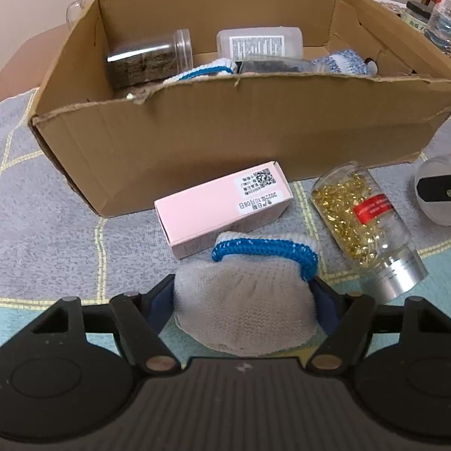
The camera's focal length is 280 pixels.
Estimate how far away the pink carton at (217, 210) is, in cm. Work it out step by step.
Real size ≈ 7.7 cm
Endpoints: (163, 231), (288, 184)
Size in pixels = √((288 − 163)² + (231 − 184)²) = 134 px
Depth = focal length × real size / size in pixels = 280 × 7.7 / 134 = 16.1 cm
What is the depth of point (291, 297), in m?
0.121
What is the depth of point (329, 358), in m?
0.061
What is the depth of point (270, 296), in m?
0.120
